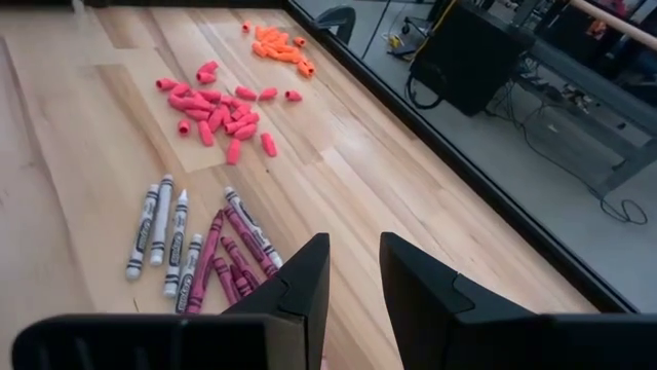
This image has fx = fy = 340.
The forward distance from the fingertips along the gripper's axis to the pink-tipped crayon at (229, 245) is 13.0 centimeters.
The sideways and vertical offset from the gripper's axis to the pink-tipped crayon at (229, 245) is 8.6 centimeters left and 7.6 centimeters down.
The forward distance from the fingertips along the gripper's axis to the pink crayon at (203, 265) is 10.9 centimeters.
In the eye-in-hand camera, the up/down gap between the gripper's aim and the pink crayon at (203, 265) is 8.1 centimeters down.
